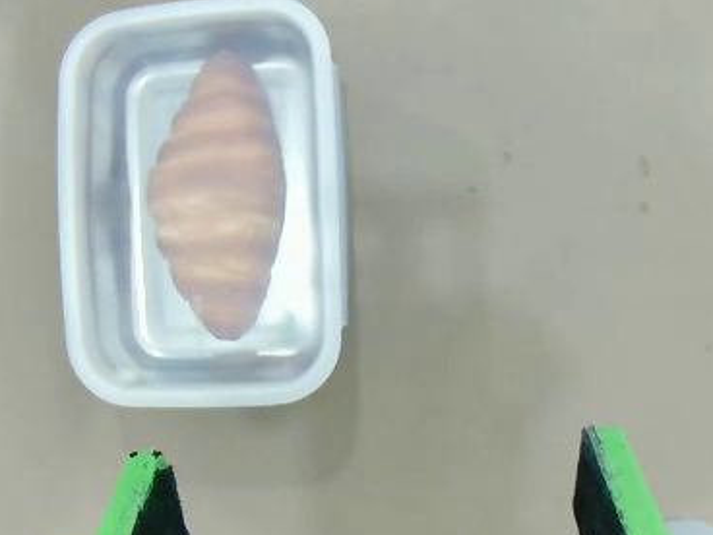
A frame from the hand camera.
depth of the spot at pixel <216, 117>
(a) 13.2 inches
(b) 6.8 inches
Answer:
a
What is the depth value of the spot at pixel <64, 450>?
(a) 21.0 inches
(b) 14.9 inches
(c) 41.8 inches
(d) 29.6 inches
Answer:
b
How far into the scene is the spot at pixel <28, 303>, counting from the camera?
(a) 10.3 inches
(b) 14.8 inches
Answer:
b
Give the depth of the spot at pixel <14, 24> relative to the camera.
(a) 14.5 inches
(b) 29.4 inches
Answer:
a
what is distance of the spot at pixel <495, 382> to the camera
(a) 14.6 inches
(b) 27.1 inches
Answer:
a
